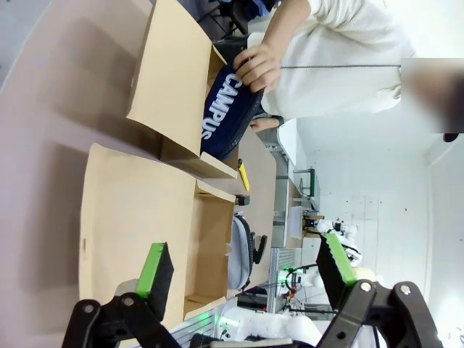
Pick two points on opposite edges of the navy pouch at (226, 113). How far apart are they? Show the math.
Physical size ≈ 14.8 cm
Edge pixels: (207, 152), (242, 83)
Size in pixels = sqrt((242 - 207)^2 + (152 - 83)^2) = 77 px
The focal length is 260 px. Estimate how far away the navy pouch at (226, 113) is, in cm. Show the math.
Distance = focal length * physical size / size in pixels = 260 * 14.8 / 77 = 50.0 cm
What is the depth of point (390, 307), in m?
0.085
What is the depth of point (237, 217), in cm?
67.2
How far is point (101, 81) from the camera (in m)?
0.338
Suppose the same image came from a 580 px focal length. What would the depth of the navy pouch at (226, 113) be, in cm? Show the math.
Distance = focal length * physical size / size in pixels = 580 * 14.8 / 77 = 111.5 cm
